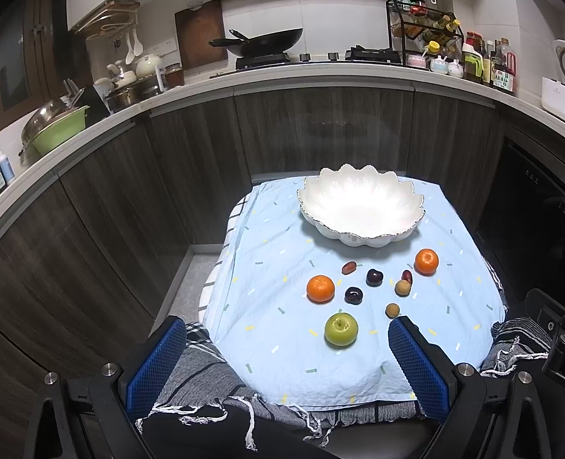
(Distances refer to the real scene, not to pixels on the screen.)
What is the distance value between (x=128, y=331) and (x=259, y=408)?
0.690 meters

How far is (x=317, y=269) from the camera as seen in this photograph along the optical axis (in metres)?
0.451

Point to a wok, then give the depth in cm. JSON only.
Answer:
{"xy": [266, 42], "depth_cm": 75.0}

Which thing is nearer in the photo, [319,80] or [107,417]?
[107,417]

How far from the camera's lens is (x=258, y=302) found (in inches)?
15.89

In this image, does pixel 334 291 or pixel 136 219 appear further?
pixel 136 219

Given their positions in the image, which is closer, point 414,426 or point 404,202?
point 414,426

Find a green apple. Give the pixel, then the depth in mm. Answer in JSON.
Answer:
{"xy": [341, 329], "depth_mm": 310}

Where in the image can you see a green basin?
(60, 130)

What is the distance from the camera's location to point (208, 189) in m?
0.967

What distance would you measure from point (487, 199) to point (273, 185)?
34.97 inches

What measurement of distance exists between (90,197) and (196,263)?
682 mm

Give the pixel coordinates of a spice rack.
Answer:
(424,20)

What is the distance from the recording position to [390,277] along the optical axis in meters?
0.414

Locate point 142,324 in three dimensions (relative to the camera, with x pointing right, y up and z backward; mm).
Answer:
(-527, -343, -758)

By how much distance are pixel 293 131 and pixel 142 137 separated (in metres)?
0.573

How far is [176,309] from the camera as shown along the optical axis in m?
0.969

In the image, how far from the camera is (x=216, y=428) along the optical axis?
18.2 centimetres

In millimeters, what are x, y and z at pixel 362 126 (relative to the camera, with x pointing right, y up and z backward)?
(263, 351, -743)

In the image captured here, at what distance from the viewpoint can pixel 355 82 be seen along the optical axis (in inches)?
25.60

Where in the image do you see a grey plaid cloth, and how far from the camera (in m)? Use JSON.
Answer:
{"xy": [194, 360], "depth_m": 0.275}

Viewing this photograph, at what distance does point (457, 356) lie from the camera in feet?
0.871

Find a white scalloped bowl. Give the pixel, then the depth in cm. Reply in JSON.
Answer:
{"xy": [360, 208], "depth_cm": 58.2}
